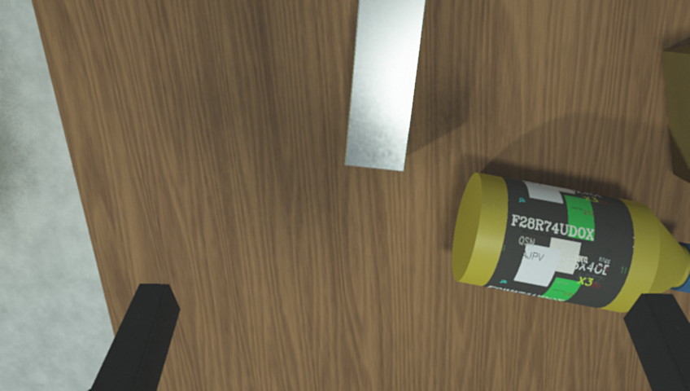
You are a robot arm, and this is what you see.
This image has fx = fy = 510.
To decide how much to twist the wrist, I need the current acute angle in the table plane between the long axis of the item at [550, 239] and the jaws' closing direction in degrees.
9°.
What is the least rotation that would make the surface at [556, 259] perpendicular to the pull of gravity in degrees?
6°.
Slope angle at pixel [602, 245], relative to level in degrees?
27°.
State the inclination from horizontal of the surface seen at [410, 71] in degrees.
0°.
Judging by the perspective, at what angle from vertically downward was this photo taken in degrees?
19°.
